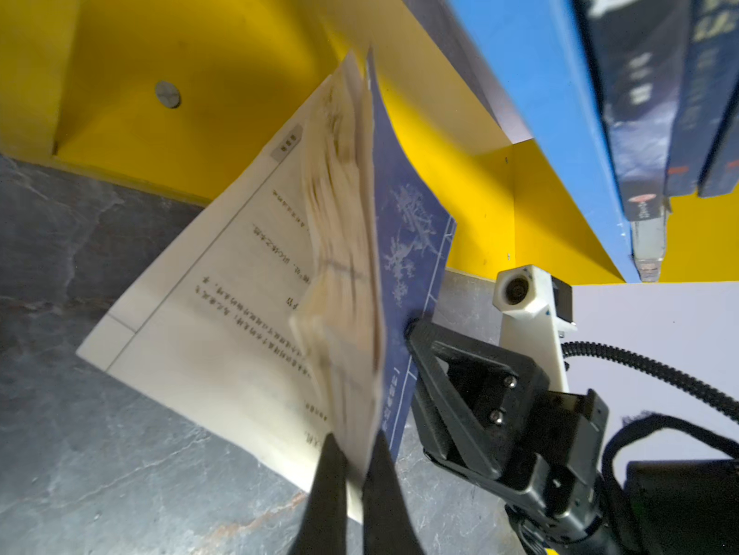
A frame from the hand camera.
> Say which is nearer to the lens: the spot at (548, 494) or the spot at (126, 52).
the spot at (126, 52)
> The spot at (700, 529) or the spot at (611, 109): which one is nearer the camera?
the spot at (611, 109)
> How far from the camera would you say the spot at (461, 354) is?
18.3 cm
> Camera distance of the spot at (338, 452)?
8.2 cm
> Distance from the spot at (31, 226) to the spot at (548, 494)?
23.9 cm
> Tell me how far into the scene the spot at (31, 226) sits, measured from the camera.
9.8 cm
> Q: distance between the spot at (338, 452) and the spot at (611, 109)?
10.5 cm
